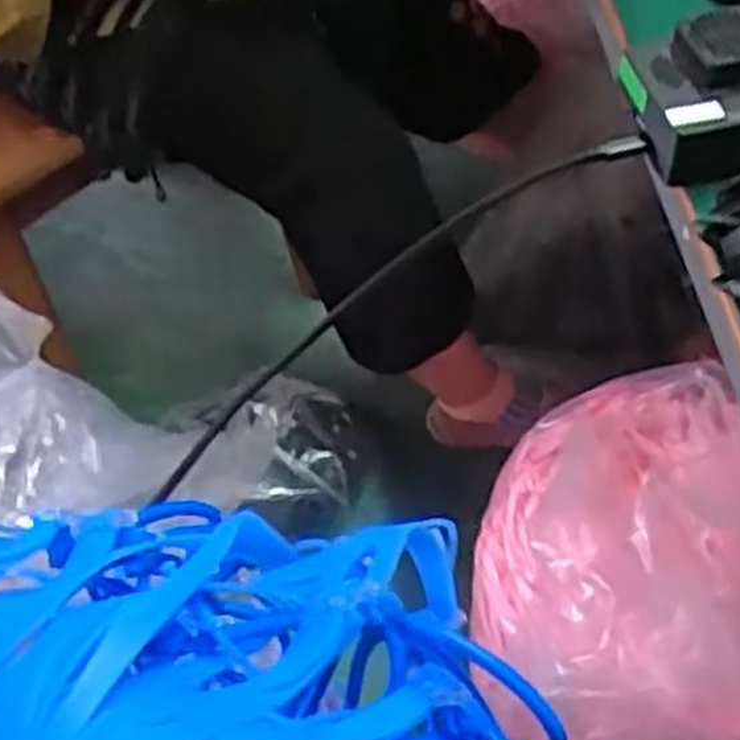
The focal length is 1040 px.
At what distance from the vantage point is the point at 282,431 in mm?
1178

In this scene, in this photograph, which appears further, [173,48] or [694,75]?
[173,48]

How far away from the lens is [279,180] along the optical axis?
105.3 cm

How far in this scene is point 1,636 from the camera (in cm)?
30.9

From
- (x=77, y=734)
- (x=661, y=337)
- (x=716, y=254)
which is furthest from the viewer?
(x=661, y=337)

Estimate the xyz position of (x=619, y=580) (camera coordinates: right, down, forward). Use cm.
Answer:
(20.8, 17.6, 85.2)

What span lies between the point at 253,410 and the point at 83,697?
2.865 ft

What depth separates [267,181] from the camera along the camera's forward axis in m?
1.058

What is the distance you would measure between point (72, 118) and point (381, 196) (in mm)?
314

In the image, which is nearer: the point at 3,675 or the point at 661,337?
the point at 3,675

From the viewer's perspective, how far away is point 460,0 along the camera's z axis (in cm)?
119.8

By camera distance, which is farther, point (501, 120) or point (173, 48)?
point (501, 120)

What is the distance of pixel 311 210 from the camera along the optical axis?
111.9 cm

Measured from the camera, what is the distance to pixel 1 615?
31.6 centimetres

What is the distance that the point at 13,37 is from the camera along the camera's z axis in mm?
959

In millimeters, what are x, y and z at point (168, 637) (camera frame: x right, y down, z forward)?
(-64, 86, 337)

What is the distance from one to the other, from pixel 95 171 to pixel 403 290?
1.043 feet

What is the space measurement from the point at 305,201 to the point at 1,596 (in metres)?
0.810

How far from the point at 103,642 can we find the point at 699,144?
0.331 meters

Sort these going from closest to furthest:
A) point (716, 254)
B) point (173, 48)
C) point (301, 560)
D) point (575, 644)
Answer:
point (301, 560) < point (716, 254) < point (575, 644) < point (173, 48)

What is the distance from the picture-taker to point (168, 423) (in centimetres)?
126.2

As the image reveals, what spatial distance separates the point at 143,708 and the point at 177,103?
0.774m

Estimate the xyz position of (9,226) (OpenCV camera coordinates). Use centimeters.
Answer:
(-34.6, -13.8, 104.1)
